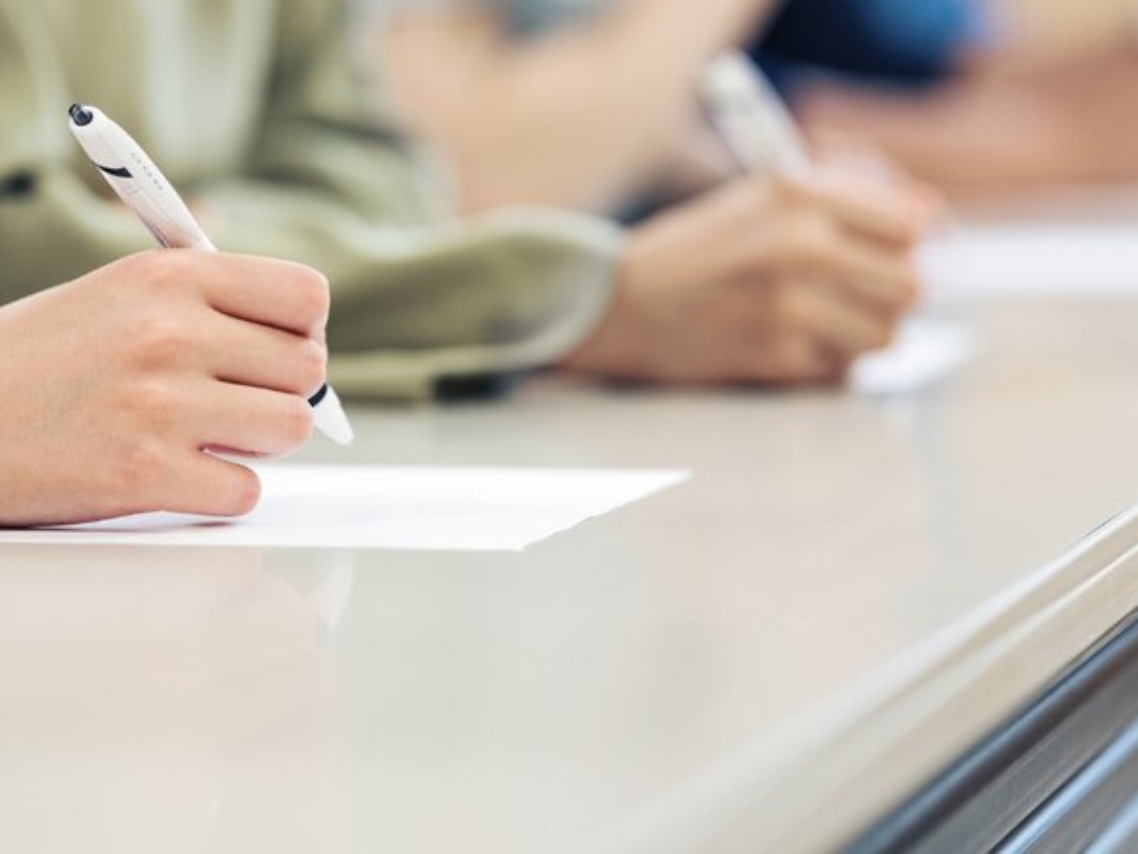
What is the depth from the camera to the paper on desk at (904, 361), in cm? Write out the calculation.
Edges: (856, 395), (964, 323)
Physical size across the view ≈ 5.5 cm
Apparent size = √((964 − 856)² + (395 − 323)²) = 130 px
Focal length ≈ 4860 px
Depth = focal length × physical size / apparent size = 4860 × 5.5 / 130 = 205.6 cm
